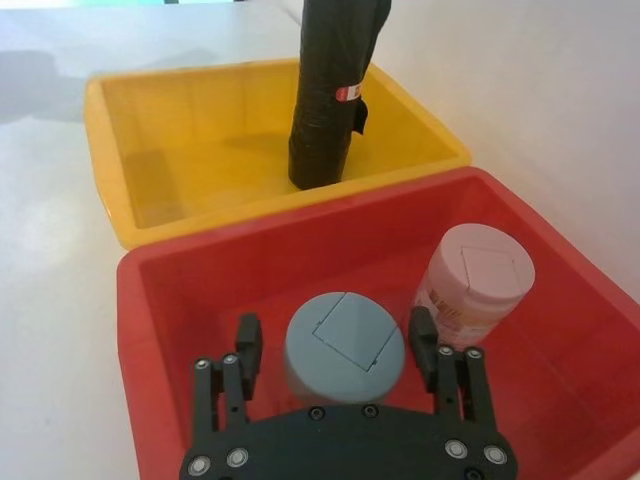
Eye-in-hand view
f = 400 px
<question>What is the depth separation between point 24,438 and point 503,377, the farther of the two? Roughly is fine. Reply in plain English.</question>
<answer>47mm, approximately.</answer>
